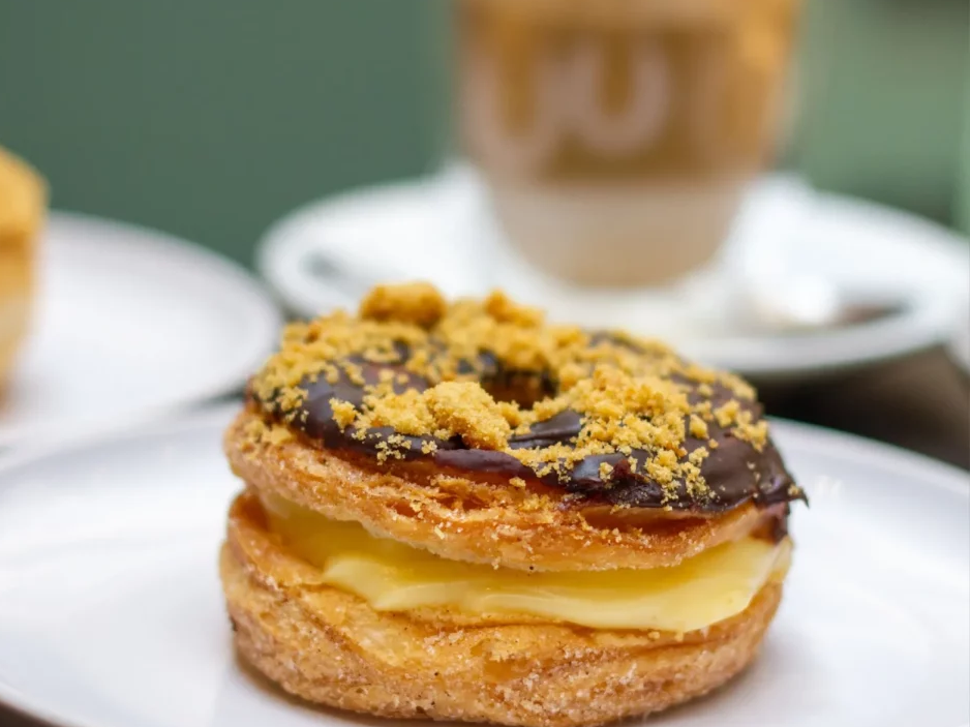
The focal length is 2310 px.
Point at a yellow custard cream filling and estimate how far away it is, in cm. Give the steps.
Pixel: (528, 589)
Edges: (286, 545), (782, 574)
Size in pixels = √((782 - 286)² + (574 - 545)²) = 497 px
Real size ≈ 7.6 cm
Depth = focal length × real size / size in pixels = 2310 × 7.6 / 497 = 35.3 cm
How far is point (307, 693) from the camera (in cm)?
35.8
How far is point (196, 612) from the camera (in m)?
0.391
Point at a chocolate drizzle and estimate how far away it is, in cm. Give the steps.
Pixel: (583, 474)
Edges: (255, 399), (791, 481)
Size in pixels = √((791 - 255)² + (481 - 399)²) = 542 px
Real size ≈ 8.3 cm
Depth = focal length × real size / size in pixels = 2310 × 8.3 / 542 = 35.4 cm
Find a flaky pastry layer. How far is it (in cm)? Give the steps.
Pixel: (459, 652)
Edges: (231, 616), (732, 676)
Size in pixels = √((732 - 231)² + (676 - 616)²) = 505 px
Real size ≈ 7.7 cm
Depth = focal length × real size / size in pixels = 2310 × 7.7 / 505 = 35.2 cm
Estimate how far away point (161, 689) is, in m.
0.363
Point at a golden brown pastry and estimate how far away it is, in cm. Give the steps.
Pixel: (498, 517)
Edges: (240, 497), (786, 547)
Size in pixels = √((786 - 240)² + (547 - 497)²) = 548 px
Real size ≈ 8.4 cm
Depth = focal length × real size / size in pixels = 2310 × 8.4 / 548 = 35.4 cm
